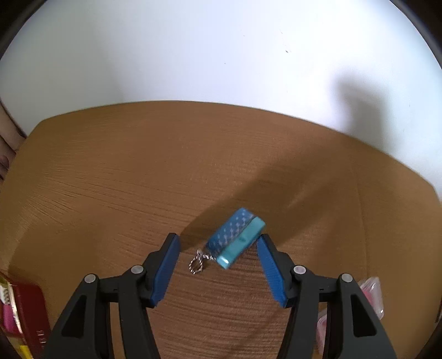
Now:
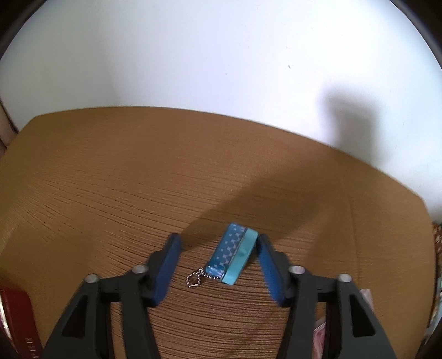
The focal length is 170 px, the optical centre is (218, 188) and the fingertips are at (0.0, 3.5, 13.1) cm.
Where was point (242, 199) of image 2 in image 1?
[247, 184]
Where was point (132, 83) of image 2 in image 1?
[132, 80]
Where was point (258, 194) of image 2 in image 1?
[262, 179]
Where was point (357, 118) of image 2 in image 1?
[366, 105]
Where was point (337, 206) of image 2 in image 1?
[345, 192]
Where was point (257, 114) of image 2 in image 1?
[259, 102]
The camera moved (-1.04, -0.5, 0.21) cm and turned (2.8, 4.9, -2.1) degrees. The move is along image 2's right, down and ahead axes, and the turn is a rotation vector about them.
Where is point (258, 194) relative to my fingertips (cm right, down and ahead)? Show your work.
In image 1: (262, 179)
Lens distortion: small
With the camera's turn undone = (262, 179) rotated by (-2.8, -4.9, 2.1) degrees = (247, 189)
Parallax in x = 247 - 258 = -11 px
Pixels from centre = 247 - 218 = 29 px
Depth = (focal length * move right - pixels from centre * move ahead) / parallax = (170 * (-1.04) - 29 * 0.21) / (-11) = (-176.8 - 6.09) / (-11) = -182.89 / (-11) = 16.6 cm
Right of the camera = (x - centre x) * depth / focal length = (258 - 218) * 16.6 / 170 = 3.9 cm
Down from the camera = (y - centre y) * depth / focal length = (194 - 188) * 16.6 / 170 = 0.6 cm
From the fingertips = (right, down, depth) - fingertips = (3.9, 0.6, 16.6) - (0.0, 3.5, 13.1) = (3.9, -2.9, 3.5) cm
Between the fingers? no
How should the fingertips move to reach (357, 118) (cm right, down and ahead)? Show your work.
In image 1: (366, 105)
Lens distortion: too large to triangulate
Estimated depth: about 17.0 cm
Right of the camera: about 20.3 cm
Down from the camera: about -10.2 cm
From the fingertips = (right, down, depth) - fingertips = (20.3, -10.2, 17.0) - (0.0, 3.5, 13.1) = (20.3, -13.7, 3.9) cm
Between the fingers? no
